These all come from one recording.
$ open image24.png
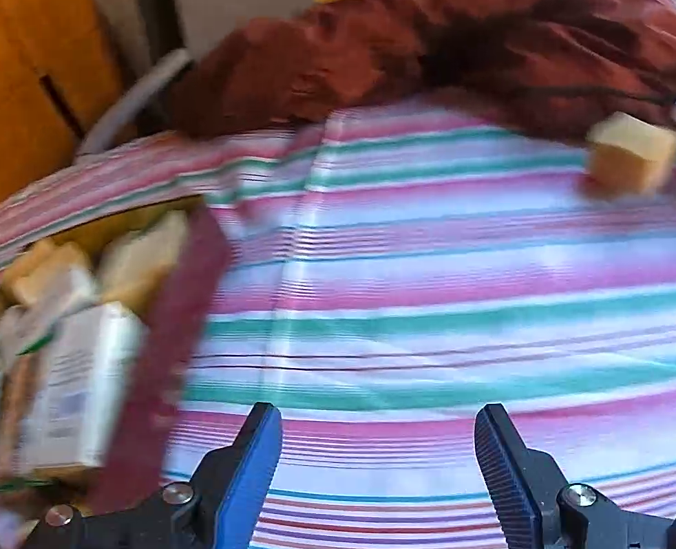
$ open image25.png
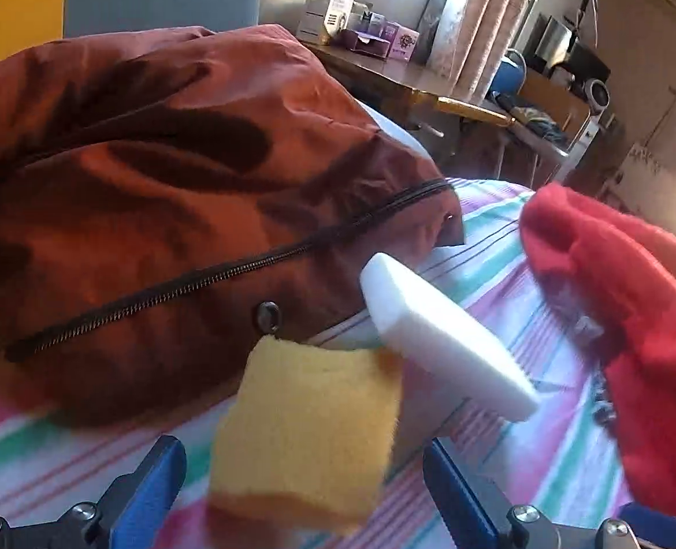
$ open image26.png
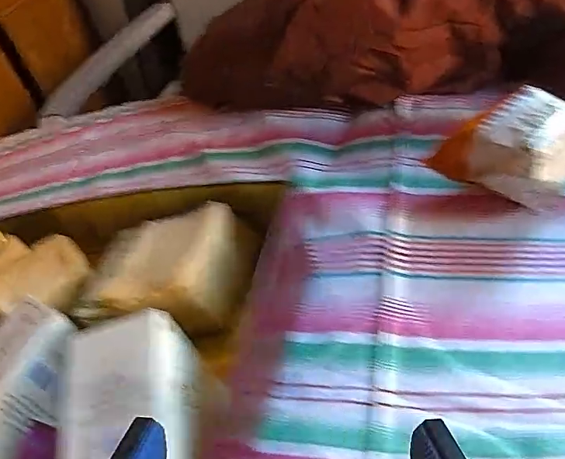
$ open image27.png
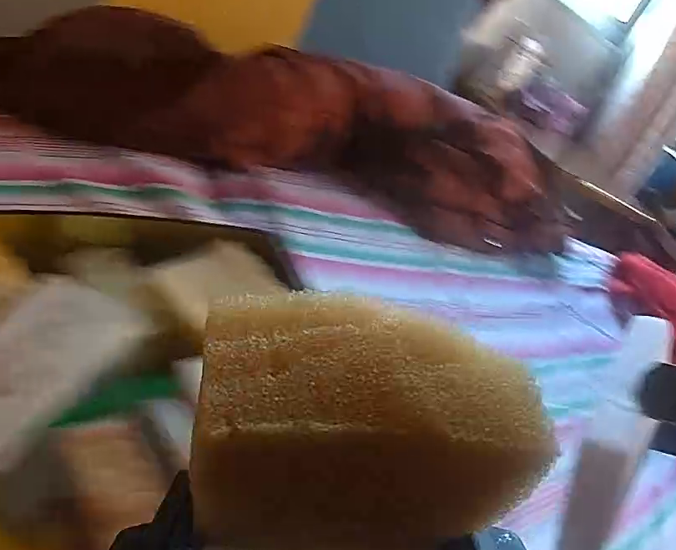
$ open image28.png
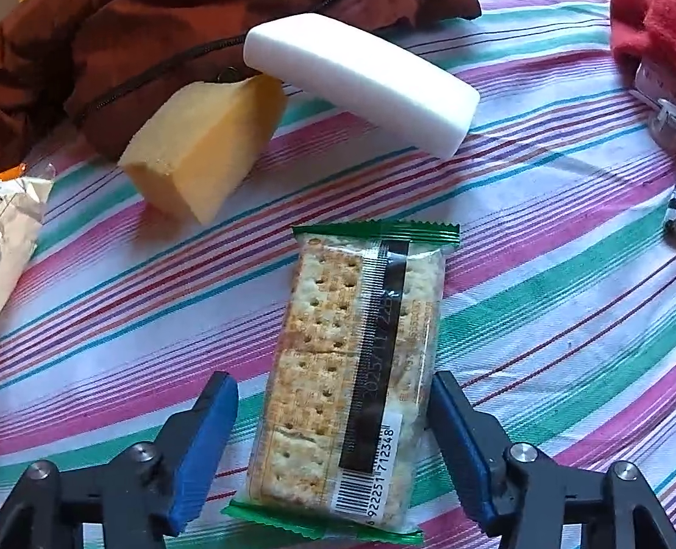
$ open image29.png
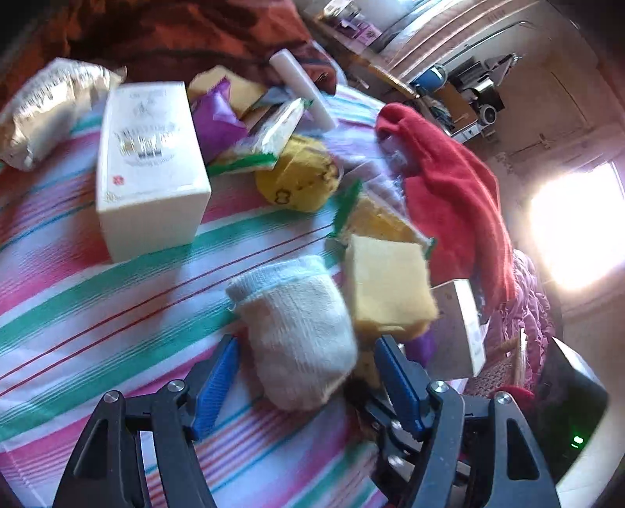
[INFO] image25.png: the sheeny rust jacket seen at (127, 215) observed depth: 124 mm
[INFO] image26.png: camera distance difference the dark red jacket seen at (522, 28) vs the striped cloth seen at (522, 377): 142 mm
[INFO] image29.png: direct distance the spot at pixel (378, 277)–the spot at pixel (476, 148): 2751 mm
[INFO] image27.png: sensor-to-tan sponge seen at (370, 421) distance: 78 mm
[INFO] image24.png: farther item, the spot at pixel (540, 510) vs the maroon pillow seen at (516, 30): the maroon pillow seen at (516, 30)
